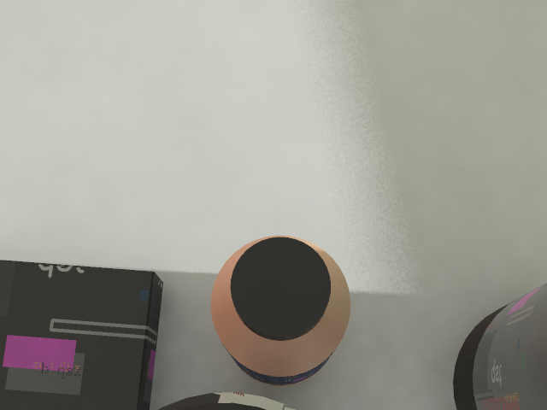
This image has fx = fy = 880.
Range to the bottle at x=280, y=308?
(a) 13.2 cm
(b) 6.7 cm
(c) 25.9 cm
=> c
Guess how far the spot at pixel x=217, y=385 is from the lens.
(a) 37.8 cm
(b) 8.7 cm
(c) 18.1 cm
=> a
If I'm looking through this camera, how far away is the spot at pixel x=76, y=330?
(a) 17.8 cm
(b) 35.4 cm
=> b
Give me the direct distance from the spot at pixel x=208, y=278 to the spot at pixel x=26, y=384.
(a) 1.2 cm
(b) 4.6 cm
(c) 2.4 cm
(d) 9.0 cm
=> d
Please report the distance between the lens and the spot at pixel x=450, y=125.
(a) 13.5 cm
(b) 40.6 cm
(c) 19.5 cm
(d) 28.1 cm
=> b
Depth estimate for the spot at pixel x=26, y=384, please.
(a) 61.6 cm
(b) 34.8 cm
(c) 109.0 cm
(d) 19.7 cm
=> b
